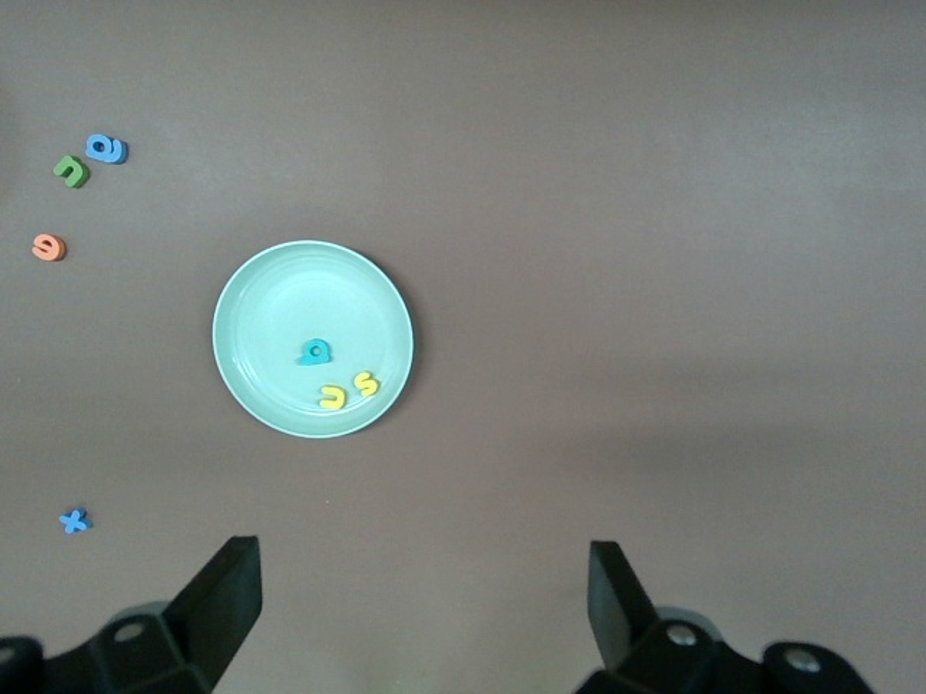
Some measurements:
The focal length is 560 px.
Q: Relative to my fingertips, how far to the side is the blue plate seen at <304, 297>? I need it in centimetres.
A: left by 14.8
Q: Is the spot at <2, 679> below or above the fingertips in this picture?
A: below
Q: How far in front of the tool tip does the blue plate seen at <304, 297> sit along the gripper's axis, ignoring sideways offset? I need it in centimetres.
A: 41.1
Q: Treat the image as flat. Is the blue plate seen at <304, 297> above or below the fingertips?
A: above
